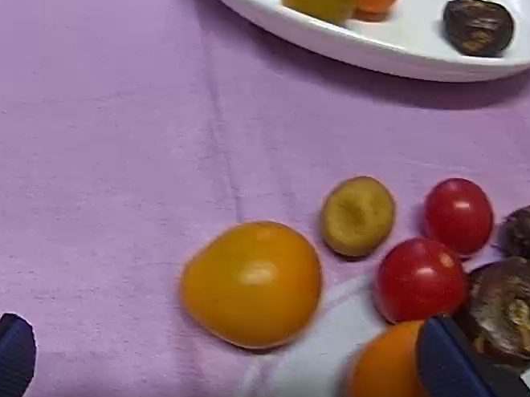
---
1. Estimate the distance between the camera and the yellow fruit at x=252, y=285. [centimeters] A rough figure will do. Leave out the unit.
13
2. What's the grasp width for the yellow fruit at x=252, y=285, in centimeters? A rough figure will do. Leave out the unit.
4
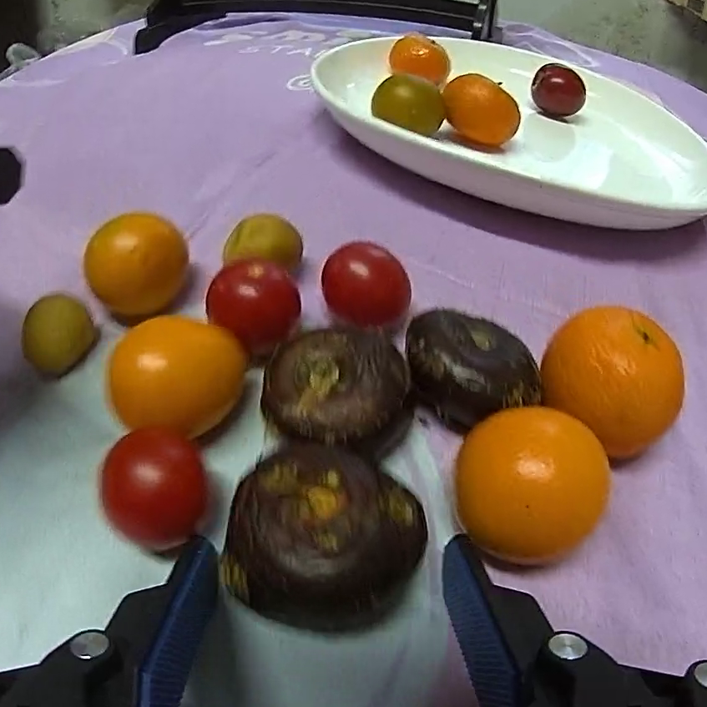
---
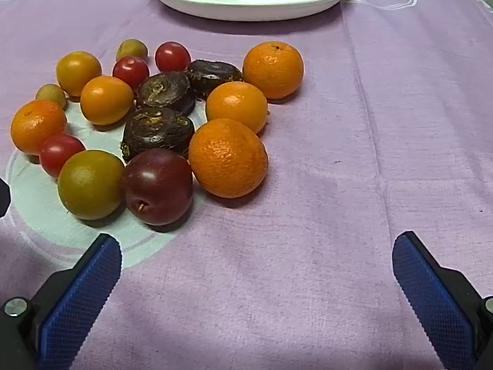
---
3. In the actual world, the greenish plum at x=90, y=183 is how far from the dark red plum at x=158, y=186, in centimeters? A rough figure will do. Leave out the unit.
4
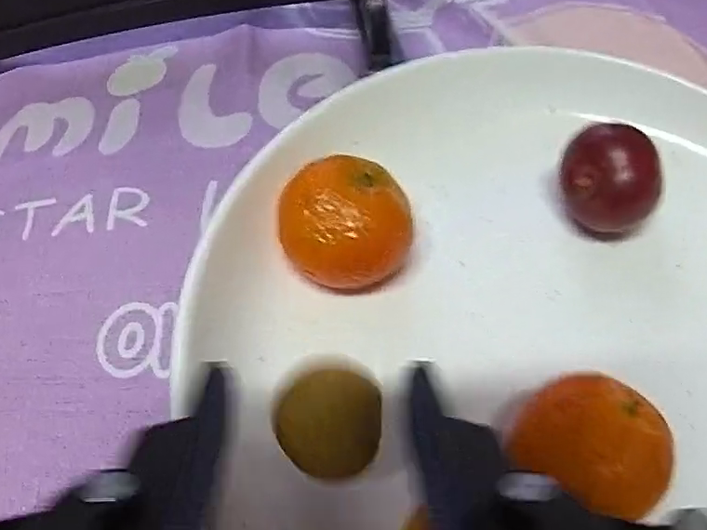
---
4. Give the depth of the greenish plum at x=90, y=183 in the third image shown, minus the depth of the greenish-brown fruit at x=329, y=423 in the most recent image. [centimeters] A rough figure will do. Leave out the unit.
4
